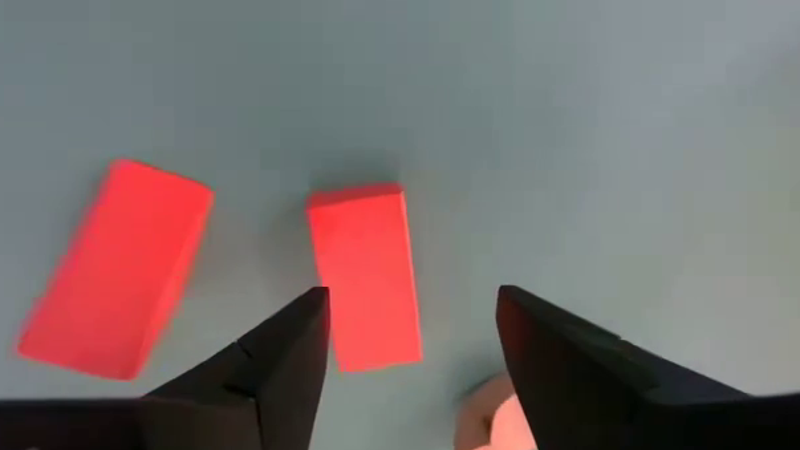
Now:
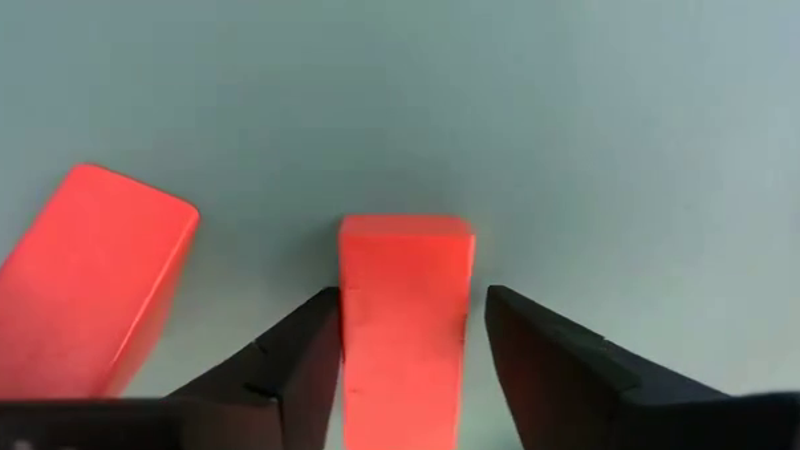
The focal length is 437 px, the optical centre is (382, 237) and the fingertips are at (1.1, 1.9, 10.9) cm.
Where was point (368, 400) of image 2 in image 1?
[347, 328]
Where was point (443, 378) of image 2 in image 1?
[404, 307]
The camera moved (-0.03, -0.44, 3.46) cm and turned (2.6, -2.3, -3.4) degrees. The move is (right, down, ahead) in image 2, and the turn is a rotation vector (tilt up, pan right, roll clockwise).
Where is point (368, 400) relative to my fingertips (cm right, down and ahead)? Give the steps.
In image 1: (347, 328)
Lens distortion: small
With the camera's turn undone = (347, 328) rotated by (-2.6, 2.3, 3.4) degrees = (358, 347)
Shift in y = 347 - 400 = -53 px
Pixels from centre = 347 - 237 = 110 px
Depth = (focal length * move down - pixels from centre * move ahead) / shift = (437 * (-0.44) - 110 * 3.46) / (-53) = (-192.28 - 380.6) / (-53) = -572.88 / (-53) = 10.8 cm
Right of the camera = (x - centre x) * depth / focal length = (368 - 382) * 10.8 / 437 = -0.3 cm
Down from the camera = (y - centre y) * depth / focal length = (400 - 237) * 10.8 / 437 = 4.0 cm
From the fingertips = (right, down, depth) - fingertips = (-0.3, 4.0, 10.8) - (1.1, 1.9, 10.9) = (-1.4, 2.1, -0.1) cm
Is that point where the fingertips would close? no
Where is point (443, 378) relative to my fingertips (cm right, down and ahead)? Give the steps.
In image 1: (404, 307)
Lens distortion: small
With the camera's turn undone = (404, 307) rotated by (-2.6, 2.3, 3.4) degrees = (417, 329)
Shift in y = 329 - 378 = -49 px
Pixels from centre = 329 - 237 = 92 px
Depth = (focal length * move down - pixels from centre * move ahead) / shift = (437 * (-0.44) - 92 * 3.46) / (-49) = (-192.28 - 318.32) / (-49) = -510.6 / (-49) = 10.4 cm
Right of the camera = (x - centre x) * depth / focal length = (443 - 382) * 10.4 / 437 = 1.5 cm
Down from the camera = (y - centre y) * depth / focal length = (378 - 237) * 10.4 / 437 = 3.4 cm
From the fingertips = (right, down, depth) - fingertips = (1.5, 3.4, 10.4) - (1.1, 1.9, 10.9) = (0.4, 1.5, -0.5) cm
Is that point where the fingertips would close? maybe
